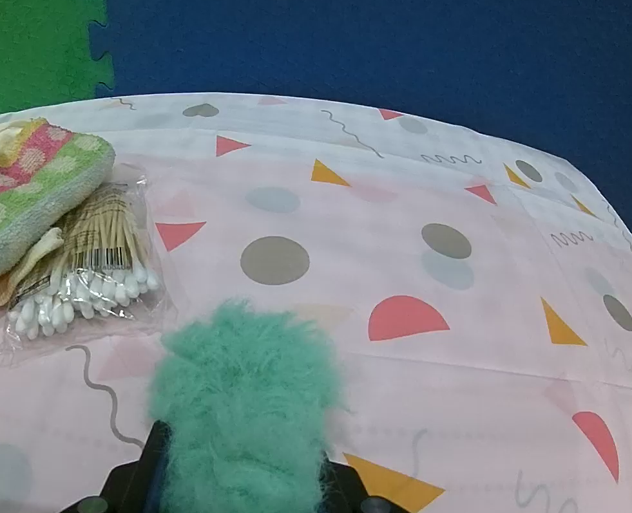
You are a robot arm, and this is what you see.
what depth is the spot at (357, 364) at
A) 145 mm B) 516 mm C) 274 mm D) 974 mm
A
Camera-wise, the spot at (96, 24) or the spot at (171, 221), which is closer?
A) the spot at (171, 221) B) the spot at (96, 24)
A
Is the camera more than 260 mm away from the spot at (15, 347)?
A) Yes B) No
B
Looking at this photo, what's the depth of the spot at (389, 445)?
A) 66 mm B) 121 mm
B
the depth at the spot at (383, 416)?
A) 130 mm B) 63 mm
A
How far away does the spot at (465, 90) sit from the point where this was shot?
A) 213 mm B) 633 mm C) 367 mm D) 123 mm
C
